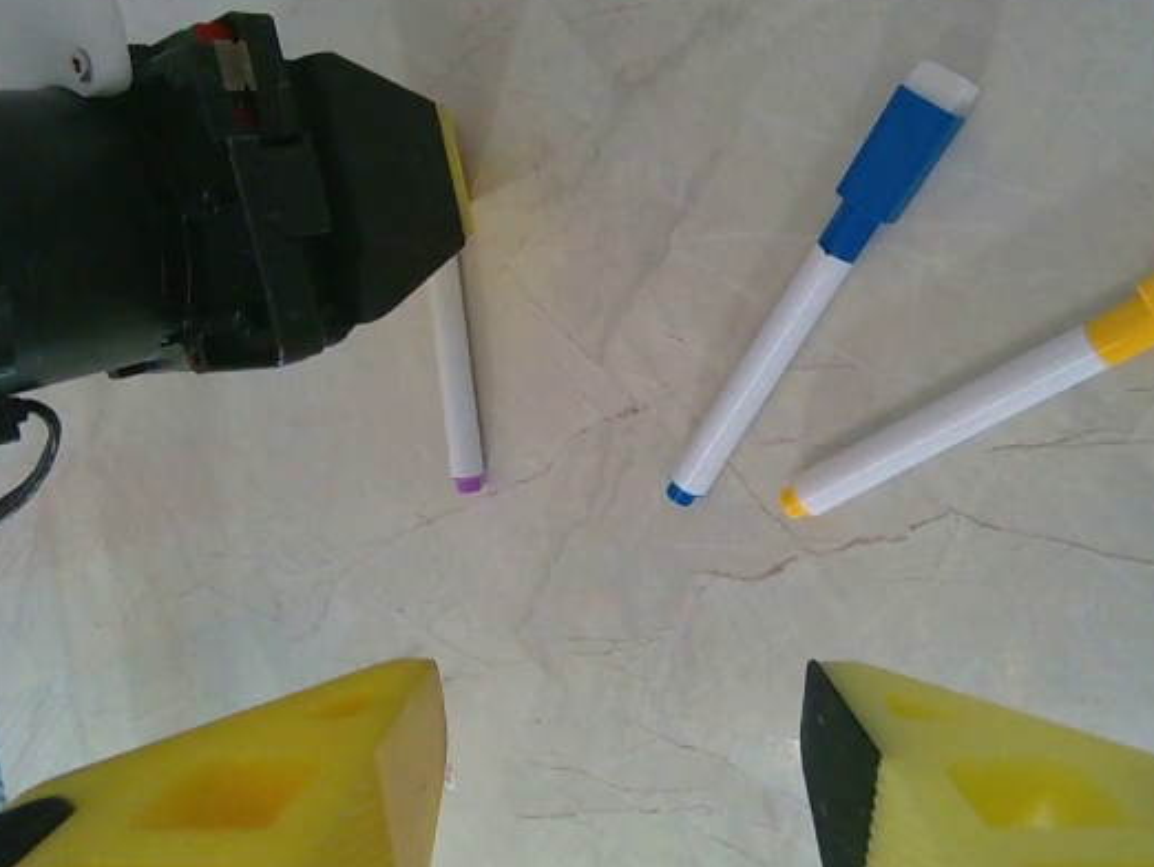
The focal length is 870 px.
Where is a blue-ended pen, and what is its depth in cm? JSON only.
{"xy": [934, 98], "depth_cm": 17.2}
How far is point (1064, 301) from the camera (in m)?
0.163
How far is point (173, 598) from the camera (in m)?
0.410
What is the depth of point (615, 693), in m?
0.246
